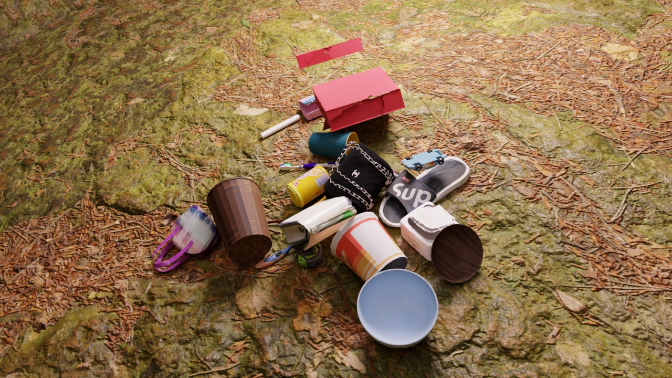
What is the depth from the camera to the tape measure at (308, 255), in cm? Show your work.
Edge pixels: (297, 255), (323, 255)
True span across the view ≈ 6.0 cm
Apparent span = 323 - 297 = 26 px
Focal length ≈ 480 px
Distance from the camera = focal length * true span / apparent span = 480 * 6.0 / 26 = 110.8 cm
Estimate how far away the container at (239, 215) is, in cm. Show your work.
Edge pixels: (227, 179), (254, 262)
True span across the view ≈ 20.5 cm
Apparent span = sqrt((254 - 227)^2 + (262 - 179)^2) = 87 px
Distance from the camera = focal length * true span / apparent span = 480 * 20.5 / 87 = 113.1 cm
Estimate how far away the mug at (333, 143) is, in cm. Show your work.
Edge pixels: (308, 143), (358, 142)
True span across the view ≈ 13.6 cm
Apparent span = sqrt((358 - 308)^2 + (143 - 142)^2) = 50 px
Distance from the camera = focal length * true span / apparent span = 480 * 13.6 / 50 = 130.6 cm
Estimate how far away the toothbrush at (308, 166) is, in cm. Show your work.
Edge pixels: (279, 167), (337, 165)
True span across the view ≈ 15.6 cm
Apparent span = sqrt((337 - 279)^2 + (167 - 165)^2) = 58 px
Distance from the camera = focal length * true span / apparent span = 480 * 15.6 / 58 = 129.1 cm
